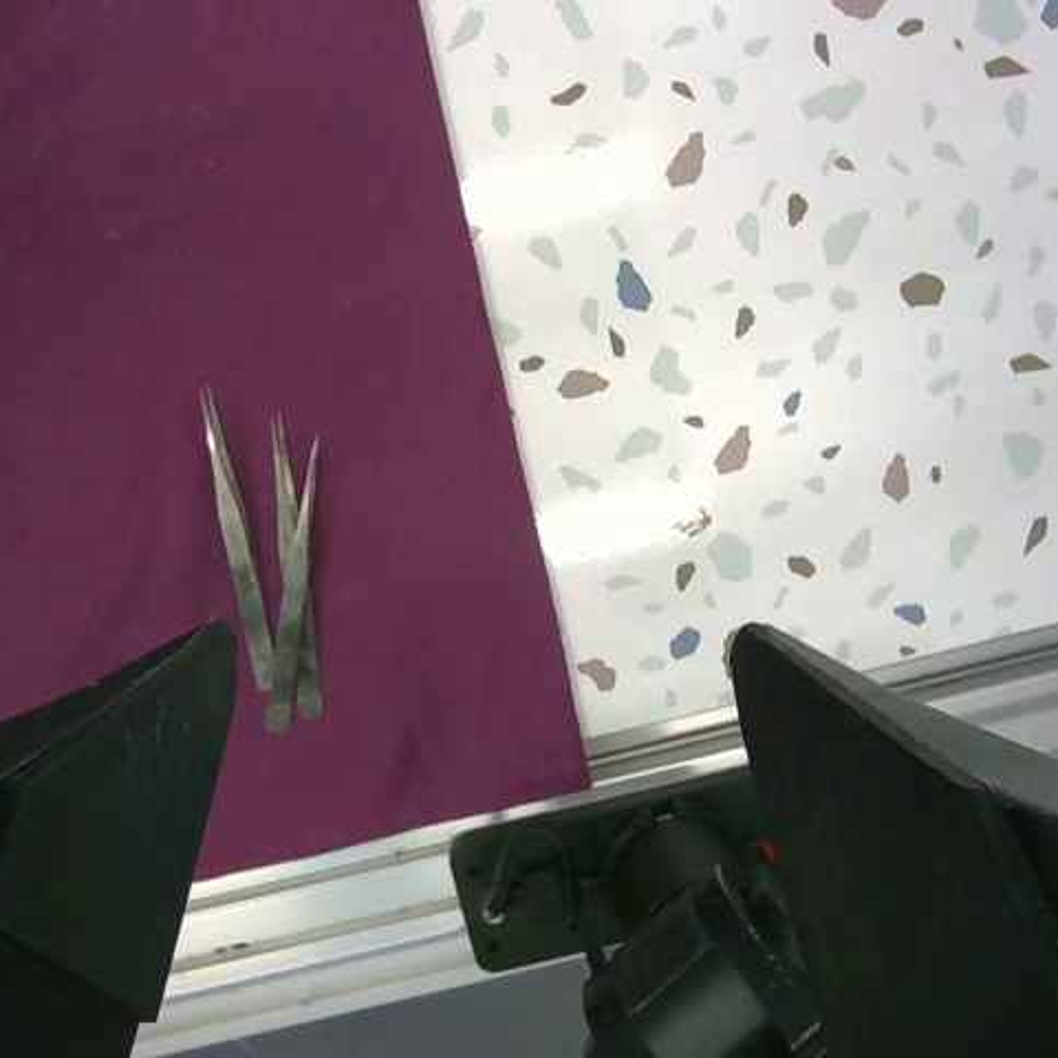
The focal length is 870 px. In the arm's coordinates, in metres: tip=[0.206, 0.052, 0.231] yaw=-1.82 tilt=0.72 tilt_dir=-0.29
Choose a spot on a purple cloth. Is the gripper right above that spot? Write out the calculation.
Purple cloth: at (56, 219)
Spot straight below the gripper: (469, 502)
Offset right in the image ~ -0.160 m
Offset up in the image ~ 0.111 m
Image right, in the arm's axes = (cos(yaw), sin(yaw)) = (cos(-1.82), sin(-1.82)) = (-0.247, -0.969)
Image up, in the arm's axes = (-sin(yaw), cos(yaw)) = (0.969, -0.247)
Move = offset right * image right + offset up * image up = -0.160 * (-0.247, -0.969) + 0.111 * (0.969, -0.247) = (0.147, 0.128) m
New position = tip + move = (0.206, 0.052) + (0.147, 0.128) = (0.353, 0.180) m
Distance to move = sqrt(0.147**2 + 0.128**2) = 0.195 m
Lined up (within 0.02 m)? 0.195 >= 0.02, so no
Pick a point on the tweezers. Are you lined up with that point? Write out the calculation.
Tweezers: at (285, 660)
Spot straight below the gripper: (469, 502)
Offset right in the image ~ -0.080 m
Offset up in the image ~ -0.068 m
Image right, in the arm's axes = (cos(yaw), sin(yaw)) = (cos(-1.82), sin(-1.82)) = (-0.247, -0.969)
Image up, in the arm's axes = (-sin(yaw), cos(yaw)) = (0.969, -0.247)
Move = offset right * image right + offset up * image up = -0.080 * (-0.247, -0.969) + (-0.068) * (0.969, -0.247) = (-0.046, 0.094) m
New position = tip + move = (0.206, 0.052) + (-0.046, 0.094) = (0.160, 0.146) m
Distance to move = sqrt((-0.046)**2 + 0.094**2) = 0.105 m
Lined up (within 0.02 m)? 0.105 >= 0.02, so no
